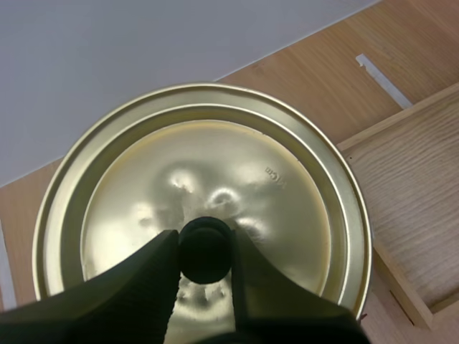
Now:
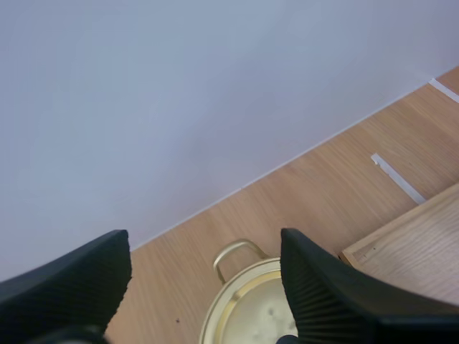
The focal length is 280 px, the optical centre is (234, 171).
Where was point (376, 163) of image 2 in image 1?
[361, 65]
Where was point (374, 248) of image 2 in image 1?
[350, 157]
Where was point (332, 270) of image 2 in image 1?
on the gripper
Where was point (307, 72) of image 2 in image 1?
out of view
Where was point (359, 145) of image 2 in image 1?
[343, 44]
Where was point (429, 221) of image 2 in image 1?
[418, 128]
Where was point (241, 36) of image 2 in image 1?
out of view
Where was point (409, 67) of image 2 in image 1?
out of view
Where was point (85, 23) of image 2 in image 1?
out of view
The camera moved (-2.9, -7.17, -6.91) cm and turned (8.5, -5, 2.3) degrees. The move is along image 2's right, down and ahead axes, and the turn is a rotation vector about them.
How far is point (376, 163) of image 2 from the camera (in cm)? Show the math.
Same point in image 1: (361, 65)
Lens distortion: small
With the camera's turn undone = (361, 65) rotated by (-8.5, 5, -2.3) degrees = (381, 101)
Shift in y = 101 - 163 = -62 px
Pixels from centre = 101 - 171 = -70 px
Depth = (focal length * move down - pixels from centre * move ahead) / shift = (280 * (-7.17) - (-70) * (-6.91)) / (-62) = (-2007.6 - 483.7) / (-62) = -2491.3 / (-62) = 40.2 cm
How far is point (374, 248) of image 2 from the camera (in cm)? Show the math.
Same point in image 1: (350, 157)
Lens distortion: small
With the camera's turn undone = (350, 157) rotated by (-8.5, 5, -2.3) degrees = (380, 194)
Shift in y = 194 - 248 = -54 px
Pixels from centre = 194 - 171 = 23 px
Depth = (focal length * move down - pixels from centre * move ahead) / shift = (280 * (-7.17) - 23 * (-6.91)) / (-54) = (-2007.6 - (-158.93)) / (-54) = -1848.67 / (-54) = 34.2 cm
